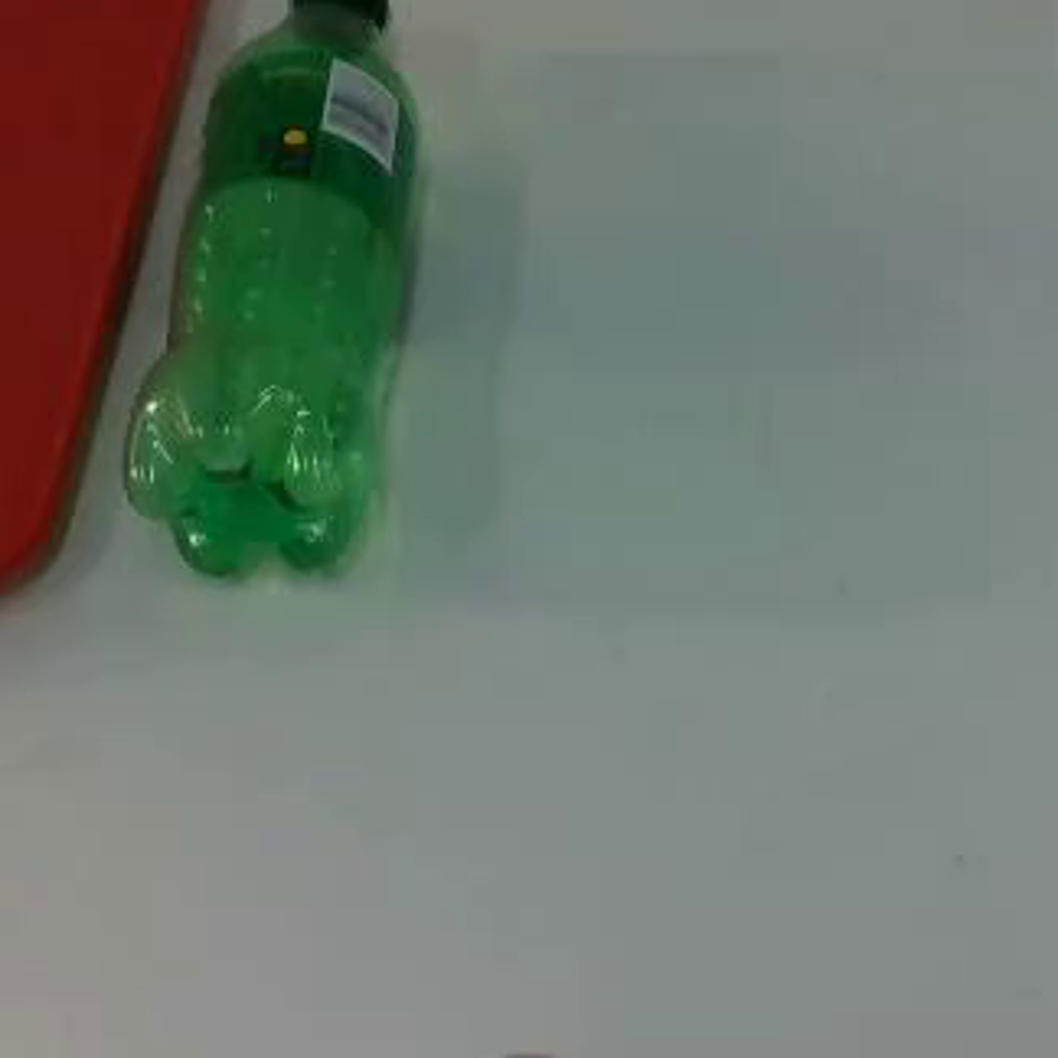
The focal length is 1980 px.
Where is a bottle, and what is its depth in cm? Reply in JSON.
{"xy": [253, 455], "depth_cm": 48.7}
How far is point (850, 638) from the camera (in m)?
0.495
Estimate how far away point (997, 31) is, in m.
0.662
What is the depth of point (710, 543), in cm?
51.8
